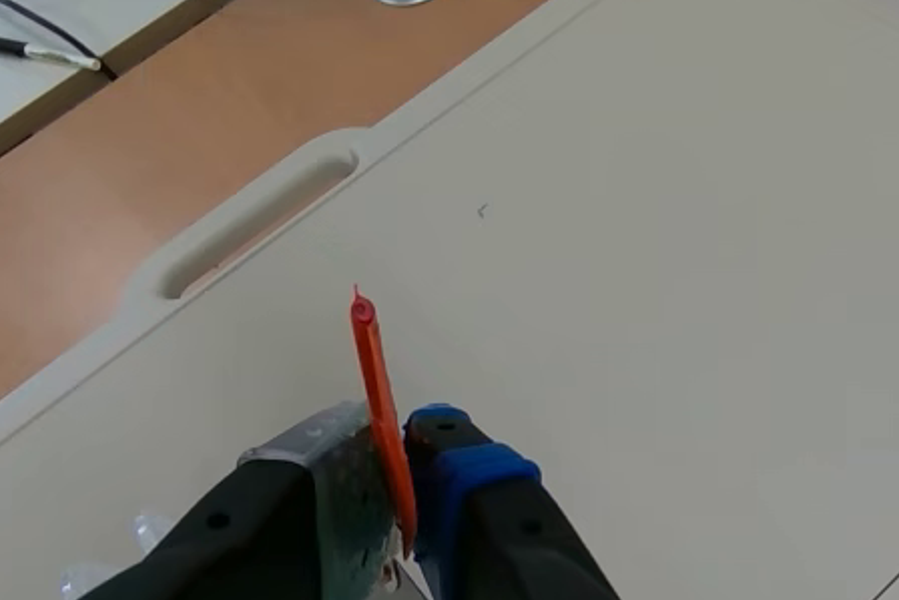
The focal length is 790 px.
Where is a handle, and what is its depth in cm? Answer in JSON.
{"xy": [326, 163], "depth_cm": 35.6}
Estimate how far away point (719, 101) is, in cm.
33.2
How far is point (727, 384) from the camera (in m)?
0.28
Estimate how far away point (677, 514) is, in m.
0.26
